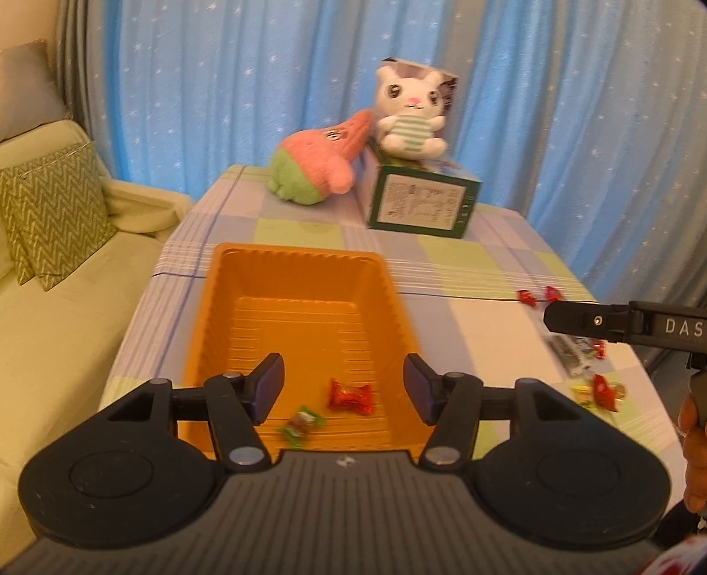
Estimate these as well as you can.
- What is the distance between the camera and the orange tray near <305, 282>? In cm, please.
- roughly 42.6 centimeters
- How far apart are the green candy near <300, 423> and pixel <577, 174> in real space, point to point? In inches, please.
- roughly 40.3 inches
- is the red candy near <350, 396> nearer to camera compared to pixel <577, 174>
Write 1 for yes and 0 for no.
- 1
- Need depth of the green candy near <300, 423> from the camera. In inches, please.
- roughly 11.6 inches
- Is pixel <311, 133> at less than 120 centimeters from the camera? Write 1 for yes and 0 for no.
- 1
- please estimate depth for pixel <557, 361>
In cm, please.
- roughly 43.1 centimeters
